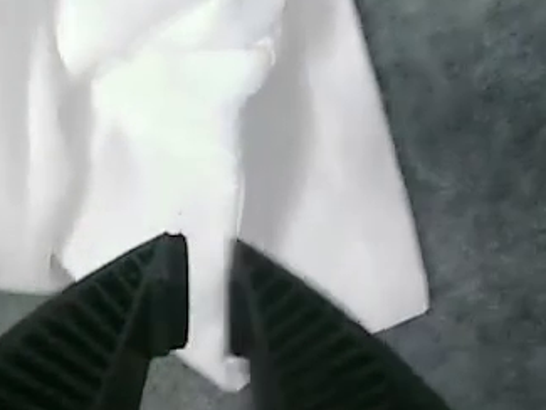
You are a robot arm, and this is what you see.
Q1. Can you tell how far pixel (420, 175) is from the camera? Measure in centimetres. Return JSON.
A1. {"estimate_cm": 21.4}

Q2. Can you tell how far pixel (299, 14) is from the camera? Measure in centimetres. Return JSON.
A2. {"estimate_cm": 19.2}

Q3. Can you tell how far pixel (19, 136) is from the camera? Measure in centimetres. Return JSON.
A3. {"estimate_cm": 18.2}

Q4. Can you tell how far pixel (420, 152) is from the camera? Measure in centimetres. Return JSON.
A4. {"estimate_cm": 21.2}

